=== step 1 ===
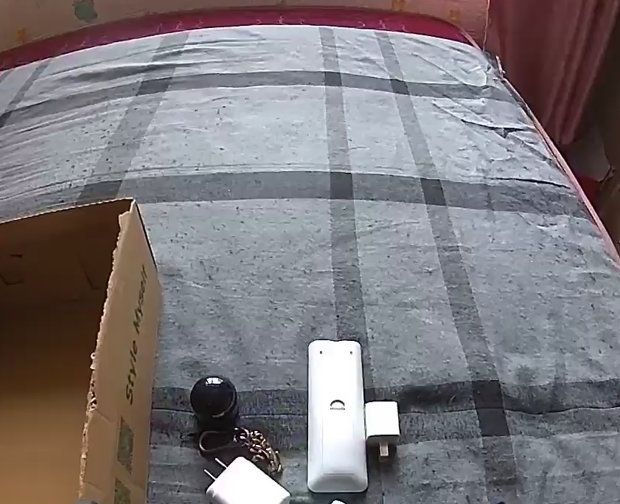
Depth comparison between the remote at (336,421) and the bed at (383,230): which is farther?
The bed.

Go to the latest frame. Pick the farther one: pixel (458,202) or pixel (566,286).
Pixel (458,202).

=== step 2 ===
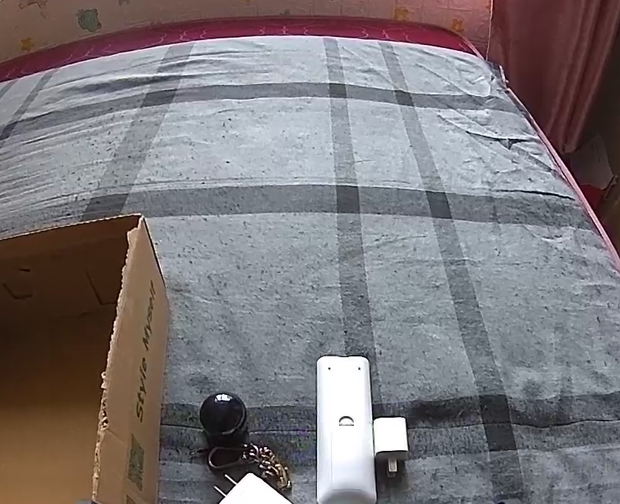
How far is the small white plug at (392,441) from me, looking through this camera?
About 33.1cm.

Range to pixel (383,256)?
About 50.1cm.

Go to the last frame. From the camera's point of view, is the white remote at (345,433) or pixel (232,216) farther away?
Pixel (232,216).

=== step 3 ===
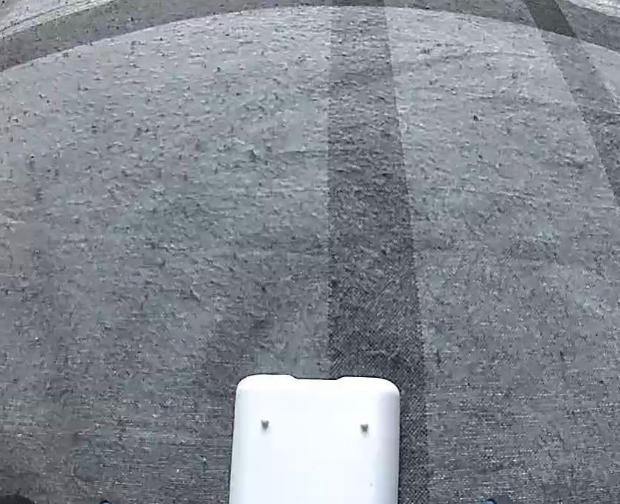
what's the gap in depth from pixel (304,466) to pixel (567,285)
About 3.2cm.

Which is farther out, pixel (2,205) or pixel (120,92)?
Pixel (120,92).

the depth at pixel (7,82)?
About 22.9cm.

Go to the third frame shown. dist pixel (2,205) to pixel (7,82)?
About 11.7cm.

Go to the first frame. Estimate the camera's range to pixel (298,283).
About 45.5cm.

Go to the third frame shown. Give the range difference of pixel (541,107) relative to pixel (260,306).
About 4.4cm.

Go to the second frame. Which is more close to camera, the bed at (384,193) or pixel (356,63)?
The bed at (384,193).

